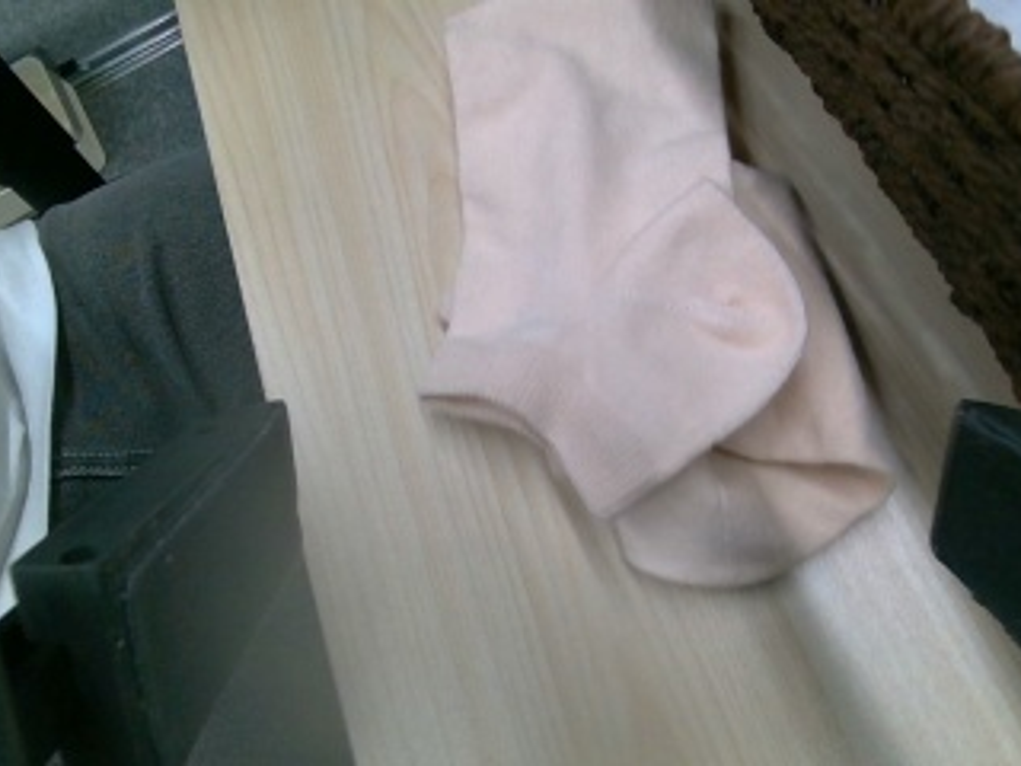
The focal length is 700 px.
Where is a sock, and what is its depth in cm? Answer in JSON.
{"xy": [623, 339], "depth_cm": 16.1}
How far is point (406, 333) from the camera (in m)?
0.20
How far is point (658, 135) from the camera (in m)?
0.19
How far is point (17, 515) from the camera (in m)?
0.26
